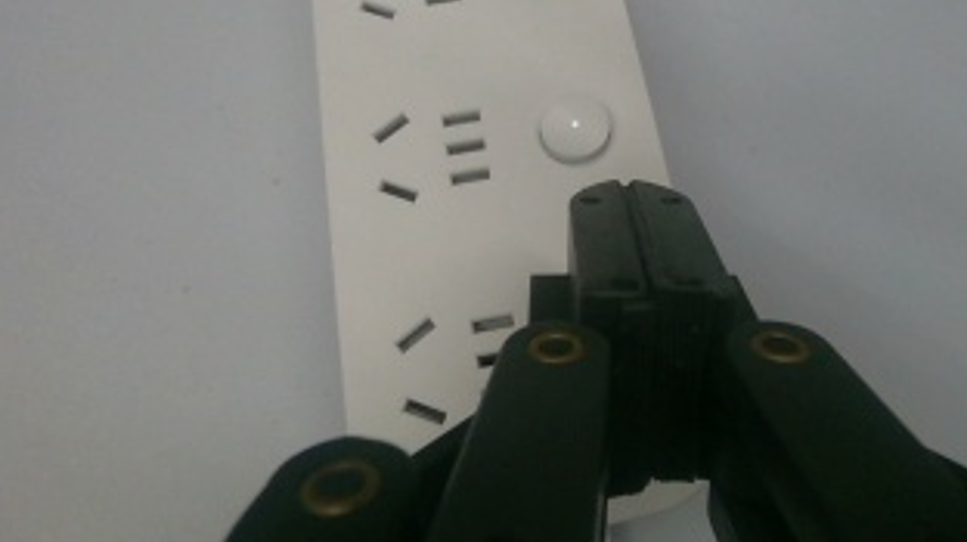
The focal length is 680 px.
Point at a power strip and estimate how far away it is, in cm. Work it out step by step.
Pixel: (438, 57)
Endpoints: (322, 140), (653, 114)
Span in pixels = √((653 - 322)² + (140 - 114)²) = 332 px
True span ≈ 6.6 cm
Depth = focal length × true span / span in pixels = 680 × 6.6 / 332 = 13.5 cm
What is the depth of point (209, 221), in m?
0.160
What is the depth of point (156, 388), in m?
0.147
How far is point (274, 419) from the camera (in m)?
0.145
